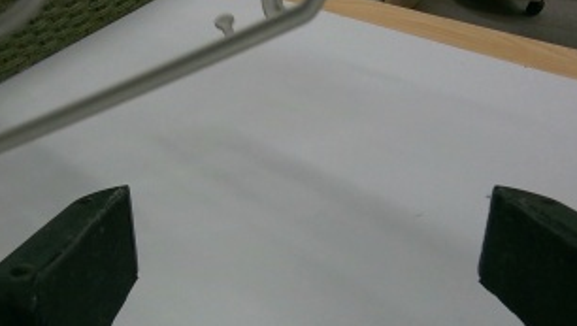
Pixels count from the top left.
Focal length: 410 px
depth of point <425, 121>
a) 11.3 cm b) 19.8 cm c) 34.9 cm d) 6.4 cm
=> c
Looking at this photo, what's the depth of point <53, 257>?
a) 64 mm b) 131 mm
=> a
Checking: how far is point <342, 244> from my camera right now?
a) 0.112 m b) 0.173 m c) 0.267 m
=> c
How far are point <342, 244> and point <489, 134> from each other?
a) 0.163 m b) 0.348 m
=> a
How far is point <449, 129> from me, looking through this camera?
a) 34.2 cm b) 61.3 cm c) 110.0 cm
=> a
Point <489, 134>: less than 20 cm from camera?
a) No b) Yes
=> a
